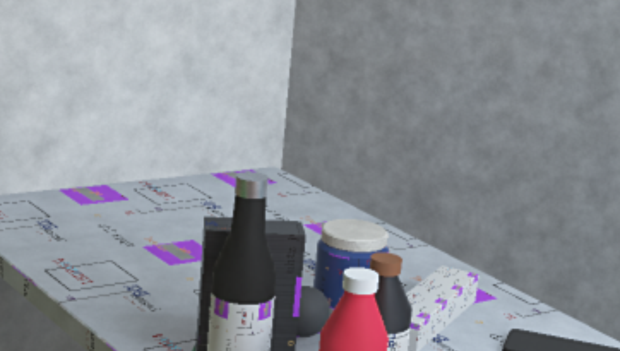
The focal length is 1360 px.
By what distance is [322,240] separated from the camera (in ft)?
4.923

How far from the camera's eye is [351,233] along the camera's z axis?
1.494 meters

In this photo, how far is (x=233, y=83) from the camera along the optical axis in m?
2.034

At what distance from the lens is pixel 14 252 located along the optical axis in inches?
65.41

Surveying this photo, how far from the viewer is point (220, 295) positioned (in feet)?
4.156

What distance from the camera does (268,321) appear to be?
1281 millimetres

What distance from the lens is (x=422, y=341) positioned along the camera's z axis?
1.482 m
